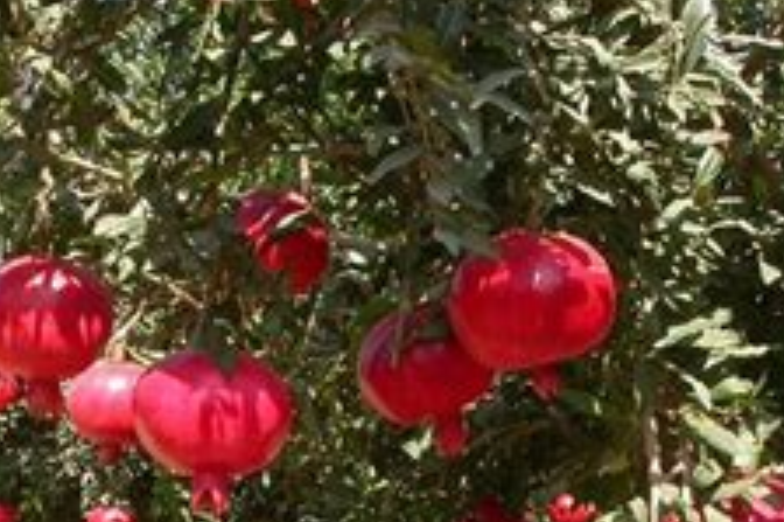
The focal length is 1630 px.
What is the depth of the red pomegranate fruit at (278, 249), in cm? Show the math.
Opposite edges: (251, 193), (317, 285)
Physical span ~ 12.5 cm
Apparent span = sqrt((317 - 251)**2 + (285 - 193)**2) = 113 px
Depth = focal length * physical span / apparent span = 1630 * 12.5 / 113 = 180.3 cm
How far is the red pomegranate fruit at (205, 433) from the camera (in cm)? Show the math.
Opposite edges: (214, 358), (214, 515)
Physical span ~ 14.8 cm
Apparent span = 515 - 358 = 157 px
Depth = focal length * physical span / apparent span = 1630 * 14.8 / 157 = 153.7 cm
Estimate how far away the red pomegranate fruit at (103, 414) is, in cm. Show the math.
Opposite edges: (108, 359), (108, 457)
Physical span ~ 12.0 cm
Apparent span = 457 - 359 = 98 px
Depth = focal length * physical span / apparent span = 1630 * 12.0 / 98 = 199.6 cm
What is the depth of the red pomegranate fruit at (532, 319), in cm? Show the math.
Opposite edges: (446, 308), (616, 308)
Physical span ~ 15.3 cm
Apparent span = 616 - 446 = 170 px
Depth = focal length * physical span / apparent span = 1630 * 15.3 / 170 = 146.7 cm
